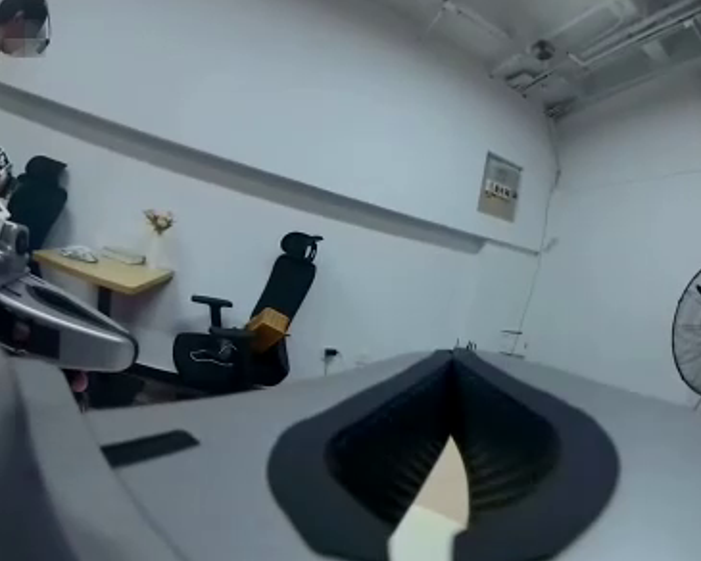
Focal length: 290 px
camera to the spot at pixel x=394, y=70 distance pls 185.1 centimetres.
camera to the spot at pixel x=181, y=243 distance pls 189.2 centimetres.
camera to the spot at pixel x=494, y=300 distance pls 245.0 centimetres.
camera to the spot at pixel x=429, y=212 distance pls 210.5 centimetres.
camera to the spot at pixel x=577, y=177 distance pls 207.2 centimetres.
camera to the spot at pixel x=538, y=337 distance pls 239.3 centimetres.
